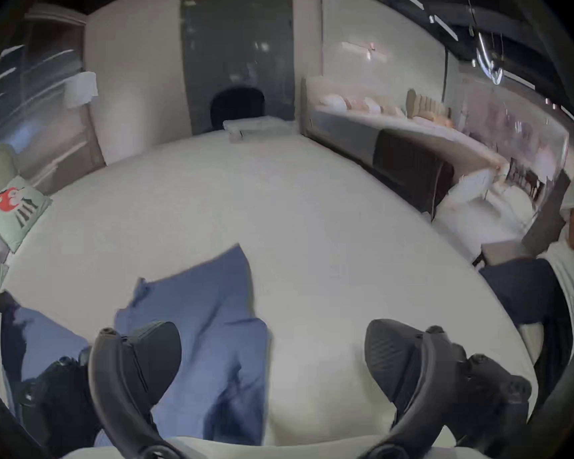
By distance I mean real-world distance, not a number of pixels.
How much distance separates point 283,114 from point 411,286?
2811 millimetres

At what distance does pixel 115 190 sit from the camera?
17.32 inches

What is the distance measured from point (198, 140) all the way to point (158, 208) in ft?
1.95

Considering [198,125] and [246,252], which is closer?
[246,252]

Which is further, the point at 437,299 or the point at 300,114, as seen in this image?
the point at 300,114

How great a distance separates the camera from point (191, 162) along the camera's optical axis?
0.54 metres

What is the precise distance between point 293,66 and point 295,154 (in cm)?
245.4

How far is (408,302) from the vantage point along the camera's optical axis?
0.19 meters

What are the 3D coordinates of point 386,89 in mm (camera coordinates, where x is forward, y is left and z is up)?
(2473, -1802, 2488)

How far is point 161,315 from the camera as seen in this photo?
16.4 centimetres

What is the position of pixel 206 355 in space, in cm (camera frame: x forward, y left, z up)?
(13.9, 7.3, -11.7)

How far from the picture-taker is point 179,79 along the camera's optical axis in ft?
5.16

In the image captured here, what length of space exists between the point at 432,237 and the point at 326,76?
296.2 centimetres

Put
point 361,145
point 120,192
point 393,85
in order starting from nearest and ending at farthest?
point 120,192 < point 361,145 < point 393,85

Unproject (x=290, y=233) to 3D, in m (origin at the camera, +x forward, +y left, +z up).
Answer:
(0.286, -0.006, -0.006)

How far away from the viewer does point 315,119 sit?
2208mm

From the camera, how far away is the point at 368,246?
0.27 m

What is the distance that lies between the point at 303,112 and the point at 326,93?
0.44 m

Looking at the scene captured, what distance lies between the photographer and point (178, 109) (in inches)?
71.37

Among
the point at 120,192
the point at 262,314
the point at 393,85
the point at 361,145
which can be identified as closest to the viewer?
the point at 262,314

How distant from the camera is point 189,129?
2.04 m

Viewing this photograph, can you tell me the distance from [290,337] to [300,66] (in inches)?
118.16

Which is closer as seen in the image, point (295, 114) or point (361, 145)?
point (361, 145)
